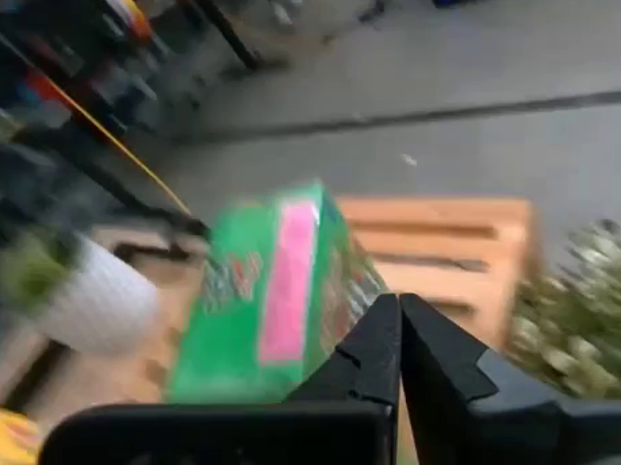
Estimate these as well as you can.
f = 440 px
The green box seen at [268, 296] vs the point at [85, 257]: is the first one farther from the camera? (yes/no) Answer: No
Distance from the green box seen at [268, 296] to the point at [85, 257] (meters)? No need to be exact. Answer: About 0.56 m
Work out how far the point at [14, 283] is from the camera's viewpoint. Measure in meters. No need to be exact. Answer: About 0.58 m
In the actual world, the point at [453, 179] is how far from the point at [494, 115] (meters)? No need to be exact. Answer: About 0.37 m
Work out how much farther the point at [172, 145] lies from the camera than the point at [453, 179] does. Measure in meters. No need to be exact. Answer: About 1.74 m
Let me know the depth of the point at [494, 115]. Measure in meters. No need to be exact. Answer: About 1.79 m
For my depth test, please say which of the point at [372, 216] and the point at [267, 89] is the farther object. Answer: The point at [267, 89]
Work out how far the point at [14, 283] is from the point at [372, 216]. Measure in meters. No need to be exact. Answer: About 0.50 m
